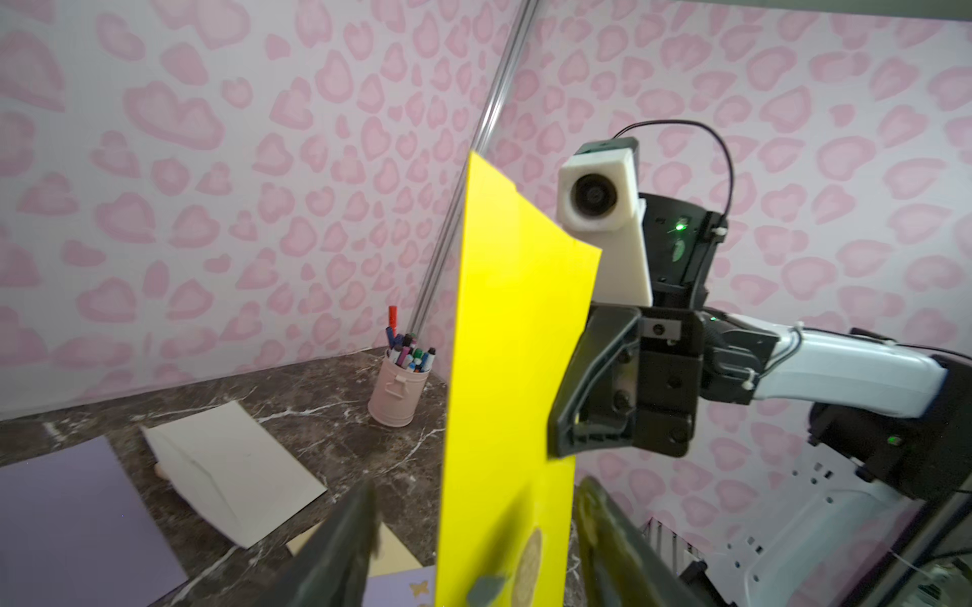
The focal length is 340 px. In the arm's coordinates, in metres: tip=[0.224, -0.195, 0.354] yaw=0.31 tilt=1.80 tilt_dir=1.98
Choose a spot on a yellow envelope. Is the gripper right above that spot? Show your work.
Yellow envelope: pixel (515, 337)
Spot straight below the gripper: (475, 494)
Gap right in the image ~ -0.005 m (measured parallel to the ground, though from here the point appears right of the landing spot)
Gap up in the image ~ 0.007 m
Image right, in the arm's axes = (cos(yaw), sin(yaw)) = (cos(0.31), sin(0.31)) = (0.952, 0.305)
Image up, in the arm's axes = (-sin(yaw), cos(yaw)) = (-0.305, 0.952)
Move = gap right * image right + gap up * image up = -0.005 * (0.952, 0.305) + 0.007 * (-0.305, 0.952) = (-0.007, 0.005) m
New position = tip + move = (0.224, -0.195) + (-0.007, 0.005) = (0.217, -0.190) m
Distance to move = sqrt((-0.007)**2 + 0.005**2) = 0.009 m
Lined up (within 0.02 m)? 0.009 < 0.02, so yes
